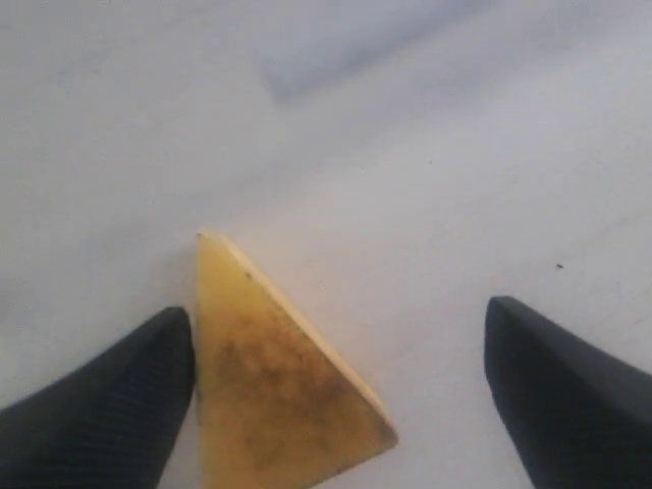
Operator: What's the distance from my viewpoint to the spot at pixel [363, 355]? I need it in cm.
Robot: That's 15.4cm.
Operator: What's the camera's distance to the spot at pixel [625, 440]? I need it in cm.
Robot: About 6.3cm.
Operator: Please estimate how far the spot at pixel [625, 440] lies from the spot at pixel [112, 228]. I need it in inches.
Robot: That's roughly 5.3in.
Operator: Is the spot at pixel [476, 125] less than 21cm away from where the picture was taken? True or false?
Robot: true
